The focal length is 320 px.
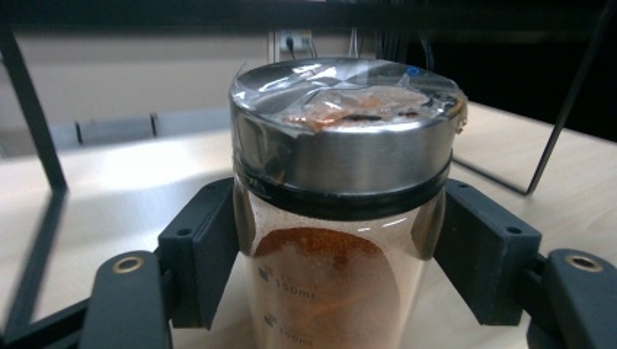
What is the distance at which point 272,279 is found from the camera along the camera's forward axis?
0.08m

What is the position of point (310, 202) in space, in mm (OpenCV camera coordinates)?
(0, 6, 66)

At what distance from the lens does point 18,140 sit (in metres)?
1.01

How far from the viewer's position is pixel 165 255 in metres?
0.07

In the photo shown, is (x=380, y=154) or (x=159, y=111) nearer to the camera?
(x=380, y=154)

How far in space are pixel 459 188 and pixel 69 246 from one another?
0.28 meters

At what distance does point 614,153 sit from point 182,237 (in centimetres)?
62.7

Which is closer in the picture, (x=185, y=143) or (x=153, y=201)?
(x=153, y=201)

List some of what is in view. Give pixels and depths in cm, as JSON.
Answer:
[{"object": "spice jar", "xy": [342, 218], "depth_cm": 6.6}]

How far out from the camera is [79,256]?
0.783 feet

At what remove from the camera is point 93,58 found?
1.01 metres

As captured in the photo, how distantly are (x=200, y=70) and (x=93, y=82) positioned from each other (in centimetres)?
34.8

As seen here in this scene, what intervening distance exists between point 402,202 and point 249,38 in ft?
4.27

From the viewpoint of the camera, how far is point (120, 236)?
26.2cm

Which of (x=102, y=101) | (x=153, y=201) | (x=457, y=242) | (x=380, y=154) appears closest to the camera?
(x=380, y=154)

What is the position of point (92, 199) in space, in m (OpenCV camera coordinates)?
(-0.212, 0.024, 0.308)

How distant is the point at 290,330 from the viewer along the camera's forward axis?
8.3 cm

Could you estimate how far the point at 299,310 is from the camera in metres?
0.08
